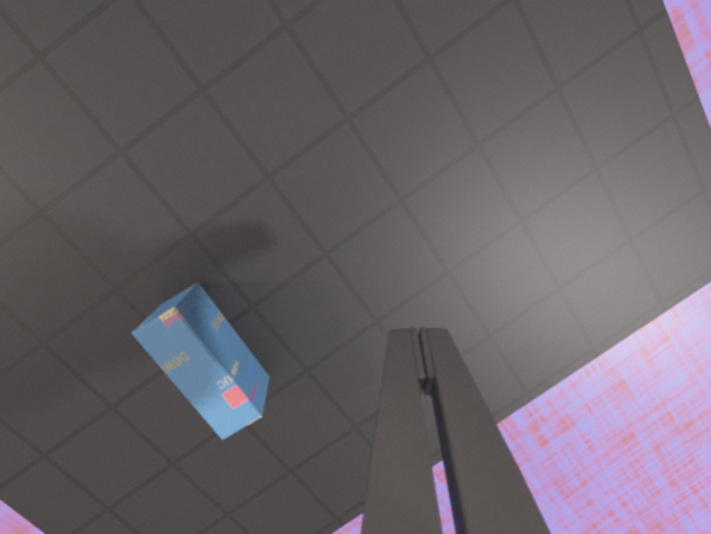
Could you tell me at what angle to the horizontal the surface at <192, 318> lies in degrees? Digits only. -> 89
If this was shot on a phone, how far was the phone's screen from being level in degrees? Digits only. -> 16
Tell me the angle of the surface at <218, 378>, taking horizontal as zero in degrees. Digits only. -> 0
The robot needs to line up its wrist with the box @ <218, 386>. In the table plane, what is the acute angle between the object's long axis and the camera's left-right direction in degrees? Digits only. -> 60
